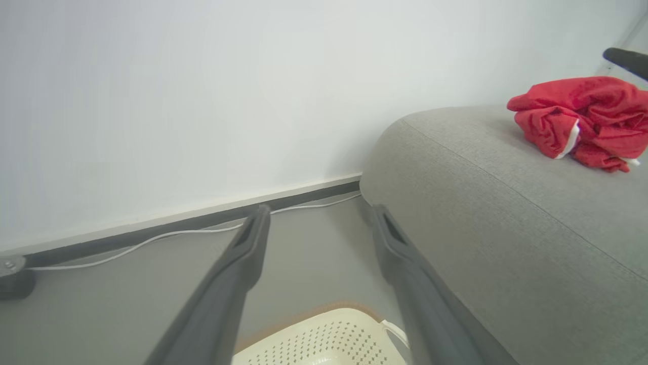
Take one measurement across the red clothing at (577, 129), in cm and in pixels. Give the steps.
Actual span ~ 14.4 cm
Edge pixels: (577, 77), (577, 160)
Span in pixels = 160 - 77 = 83 px
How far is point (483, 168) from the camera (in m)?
0.426
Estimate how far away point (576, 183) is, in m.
0.374
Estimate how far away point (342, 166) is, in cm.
81.9
